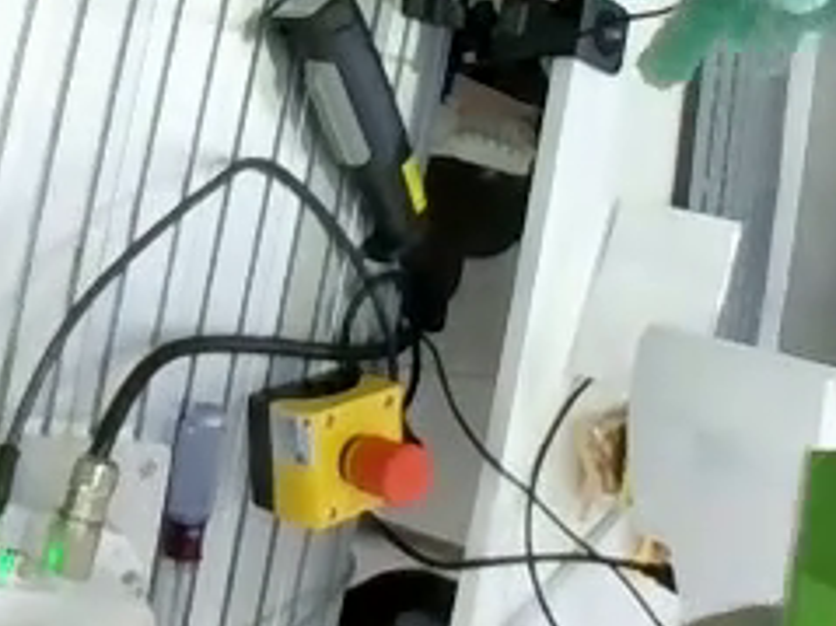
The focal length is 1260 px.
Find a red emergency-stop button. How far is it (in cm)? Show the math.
Location: (386, 470)
Edges: (345, 464), (427, 477)
Span in pixels = sqrt((427 - 345)**2 + (477 - 464)**2) = 83 px
True span ~ 4.7 cm
Distance from the camera = focal length * true span / span in pixels = 1260 * 4.7 / 83 = 71.3 cm
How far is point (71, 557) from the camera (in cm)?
53.2
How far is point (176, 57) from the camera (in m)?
0.621
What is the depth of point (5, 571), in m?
0.501
